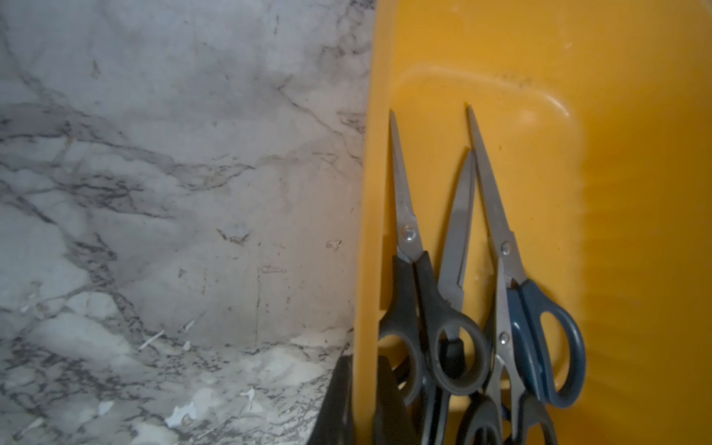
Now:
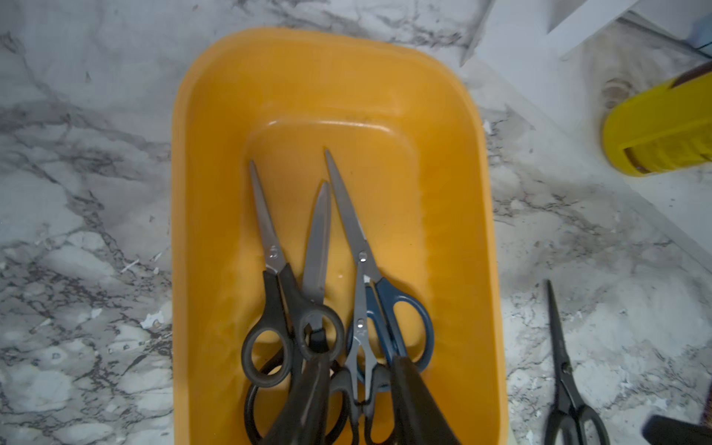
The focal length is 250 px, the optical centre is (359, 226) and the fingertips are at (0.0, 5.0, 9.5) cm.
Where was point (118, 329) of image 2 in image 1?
[135, 430]
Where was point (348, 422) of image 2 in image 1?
out of view
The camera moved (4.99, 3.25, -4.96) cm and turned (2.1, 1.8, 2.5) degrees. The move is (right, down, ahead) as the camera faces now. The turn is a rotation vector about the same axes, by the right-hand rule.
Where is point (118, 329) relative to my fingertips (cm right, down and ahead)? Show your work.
Match in image 1: (135, 430)
Lens distortion: small
With the camera's turn undone = (135, 430) rotated by (-2.1, -1.8, -2.5) degrees = (123, 463)
Disparity in y = 463 - 329 = 134 px
Pixels from centre = 463 - 226 = 237 px
Depth = (focal length * move down - pixels from centre * move ahead) / disparity = (250 * 3.25 - 237 * (-4.96)) / 134 = (812.5 - (-1175.52)) / 134 = 1988.02 / 134 = 14.8 cm
Right of the camera ~ -14.3 cm
Down from the camera ~ 5.8 cm
From the fingertips = (right, down, depth) - fingertips = (-14.3, 5.8, 14.8) - (0.0, 5.0, 9.5) = (-14.3, 0.8, 5.3) cm
Between the fingers? no
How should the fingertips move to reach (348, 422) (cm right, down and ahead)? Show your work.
Match in image 1: out of view, so can't triangulate
Estimated depth ~ 17.1 cm
Right of the camera ~ -0.8 cm
Down from the camera ~ 12.6 cm
From the fingertips = (right, down, depth) - fingertips = (-0.8, 12.6, 17.1) - (0.0, 5.0, 9.5) = (-0.8, 7.6, 7.6) cm
Between the fingers? no
